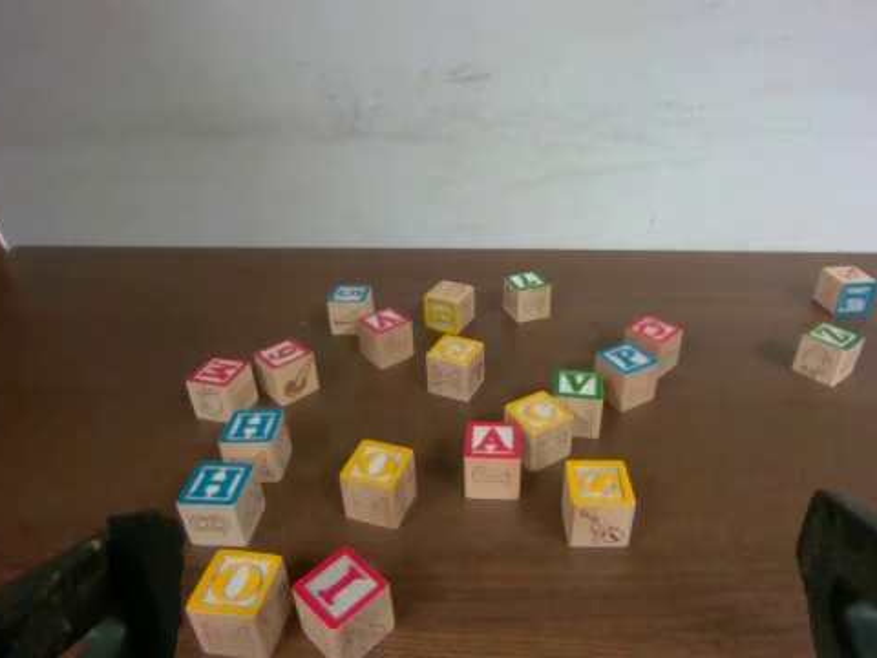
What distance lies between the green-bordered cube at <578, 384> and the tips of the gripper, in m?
0.278 meters
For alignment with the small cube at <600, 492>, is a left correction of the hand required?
No
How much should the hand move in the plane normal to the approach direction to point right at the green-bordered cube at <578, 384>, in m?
0.065 meters to the right and 0.119 meters down
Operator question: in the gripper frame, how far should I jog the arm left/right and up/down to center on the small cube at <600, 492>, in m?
0.062 meters to the right and 0.126 meters down
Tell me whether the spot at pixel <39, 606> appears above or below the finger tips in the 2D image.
Below
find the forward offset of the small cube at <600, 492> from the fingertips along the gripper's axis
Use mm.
154 millimeters
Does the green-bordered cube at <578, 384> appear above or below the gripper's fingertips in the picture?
Above
